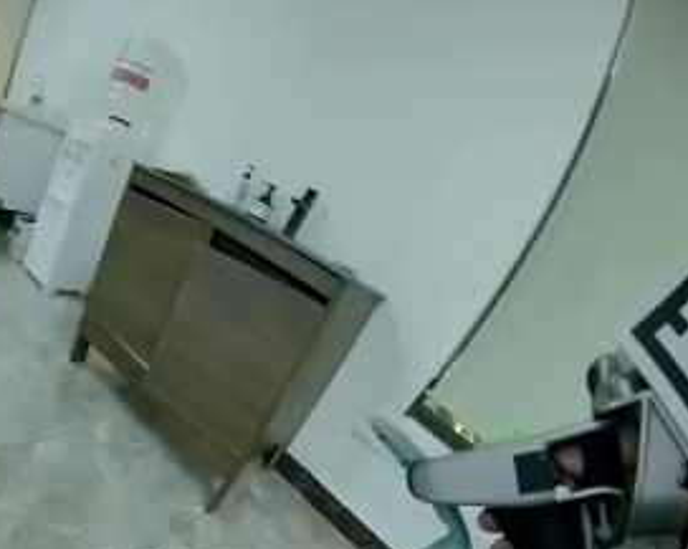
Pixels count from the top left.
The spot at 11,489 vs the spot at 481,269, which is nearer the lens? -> the spot at 11,489
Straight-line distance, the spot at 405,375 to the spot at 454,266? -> 0.36 metres
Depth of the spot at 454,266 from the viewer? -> 1.25 metres
